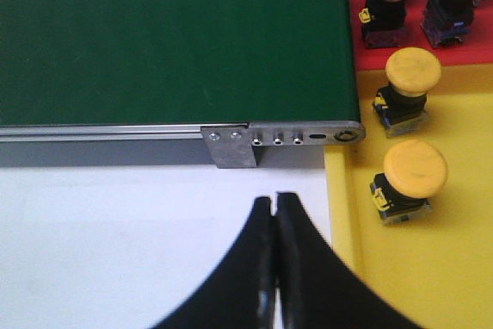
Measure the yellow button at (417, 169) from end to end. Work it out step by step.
Physical size: about 3.7 cm
Edges: (384, 169), (446, 169)
Apparent size = 446 - 384 = 62 px
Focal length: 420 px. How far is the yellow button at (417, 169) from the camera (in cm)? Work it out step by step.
Depth = focal length * physical size / apparent size = 420 * 3.7 / 62 = 25.1 cm
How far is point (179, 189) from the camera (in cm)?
34.8
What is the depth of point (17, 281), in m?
0.319
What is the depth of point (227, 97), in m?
0.305
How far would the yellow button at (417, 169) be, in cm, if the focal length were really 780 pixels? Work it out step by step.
Depth = focal length * physical size / apparent size = 780 * 3.7 / 62 = 46.5 cm
